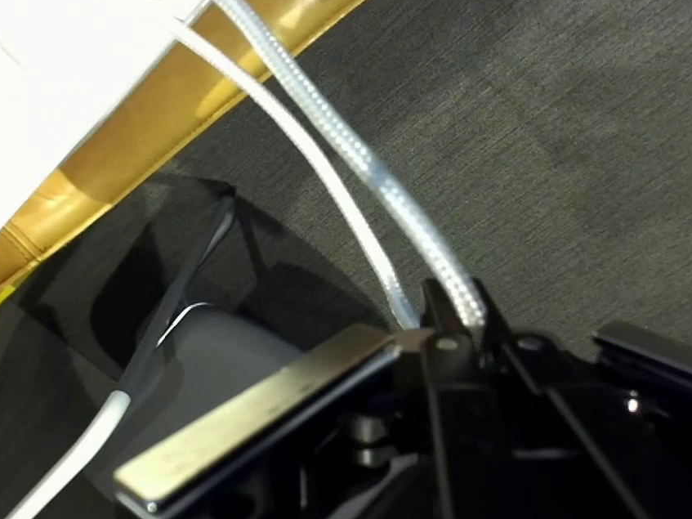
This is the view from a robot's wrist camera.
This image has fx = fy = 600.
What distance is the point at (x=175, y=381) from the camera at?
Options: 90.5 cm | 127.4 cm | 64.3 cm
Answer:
90.5 cm
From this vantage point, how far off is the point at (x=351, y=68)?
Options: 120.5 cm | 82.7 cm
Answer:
120.5 cm
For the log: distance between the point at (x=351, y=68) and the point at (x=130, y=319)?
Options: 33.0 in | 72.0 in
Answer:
33.0 in
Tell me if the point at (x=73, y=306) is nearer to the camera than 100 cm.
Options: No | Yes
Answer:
No
